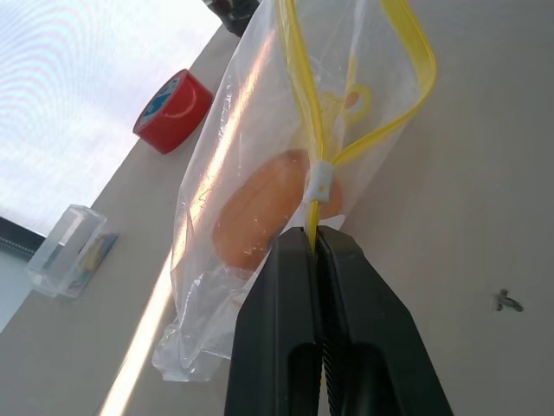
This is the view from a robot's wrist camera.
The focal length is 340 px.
Give me the range from the camera to the point at (75, 82).
Answer: 0.731 m.
The point at (15, 55) and the point at (326, 269): which one is nearer to the camera?
Answer: The point at (326, 269).
Tell me whether the point at (95, 391) is closer to the camera than the point at (550, 399). Answer yes or no.
Answer: No.
Give the 3D distance separating the point at (36, 177) and the point at (132, 329).
Answer: 0.630 m.
At what distance from the camera does the point at (36, 177) appear?
Answer: 0.727 m.
What distance separates the point at (326, 269) from the point at (550, 399)?
Answer: 0.076 m.
Please give distance of the point at (15, 55) from the point at (75, 82).
Answer: 0.108 m.
